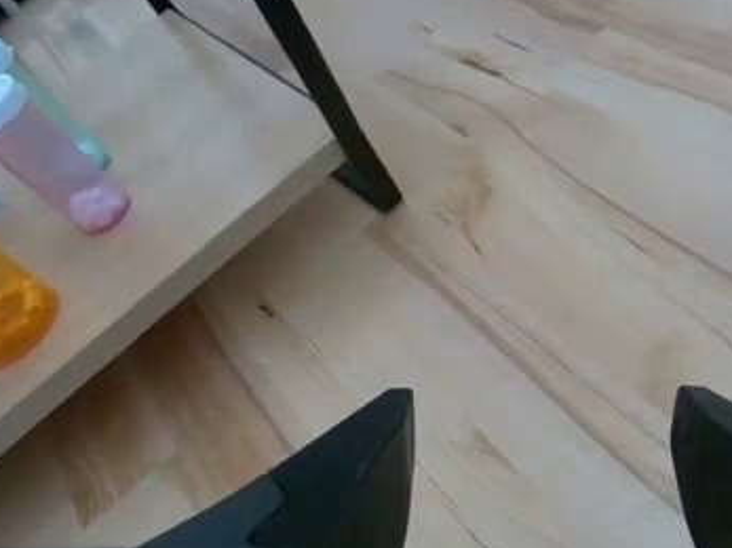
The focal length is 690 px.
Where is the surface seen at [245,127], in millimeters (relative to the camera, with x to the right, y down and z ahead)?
(-49, -62, 307)

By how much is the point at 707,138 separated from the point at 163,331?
0.24m

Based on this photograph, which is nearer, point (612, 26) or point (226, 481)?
point (226, 481)

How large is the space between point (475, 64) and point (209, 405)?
201 mm

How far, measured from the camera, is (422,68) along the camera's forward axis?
35.3 cm

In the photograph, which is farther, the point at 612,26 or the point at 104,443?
the point at 612,26

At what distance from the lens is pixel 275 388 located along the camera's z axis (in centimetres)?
26.8

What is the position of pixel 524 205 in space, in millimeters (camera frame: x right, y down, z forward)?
(63, -27, 270)

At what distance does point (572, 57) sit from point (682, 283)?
0.14 metres

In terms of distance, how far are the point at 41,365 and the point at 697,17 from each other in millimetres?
303

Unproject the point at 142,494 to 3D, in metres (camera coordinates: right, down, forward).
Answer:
(-0.081, 0.081, 0.266)

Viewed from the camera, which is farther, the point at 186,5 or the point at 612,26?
the point at 186,5

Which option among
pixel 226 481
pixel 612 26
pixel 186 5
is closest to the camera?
pixel 226 481

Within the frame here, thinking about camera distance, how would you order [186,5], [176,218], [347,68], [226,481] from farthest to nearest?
[186,5]
[347,68]
[176,218]
[226,481]

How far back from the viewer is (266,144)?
292 millimetres

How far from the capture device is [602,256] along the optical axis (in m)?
0.24

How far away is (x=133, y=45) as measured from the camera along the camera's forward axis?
402 millimetres

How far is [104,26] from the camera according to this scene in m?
0.56

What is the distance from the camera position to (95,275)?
11.32 inches

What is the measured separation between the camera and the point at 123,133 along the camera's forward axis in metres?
0.35

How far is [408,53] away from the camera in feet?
1.20

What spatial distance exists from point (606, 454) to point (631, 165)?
0.12 meters

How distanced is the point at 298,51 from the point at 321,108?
0.02m
